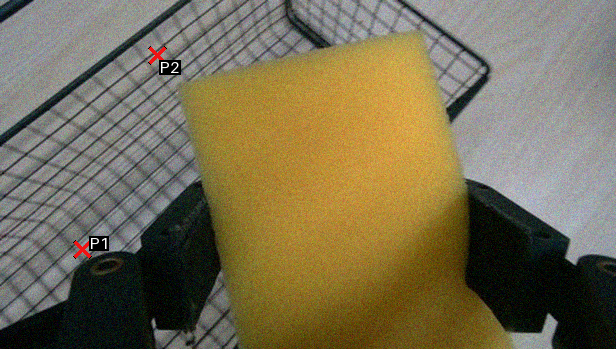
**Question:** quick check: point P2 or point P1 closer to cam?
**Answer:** Point P1.

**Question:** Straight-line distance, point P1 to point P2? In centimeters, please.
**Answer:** 14.9 cm.

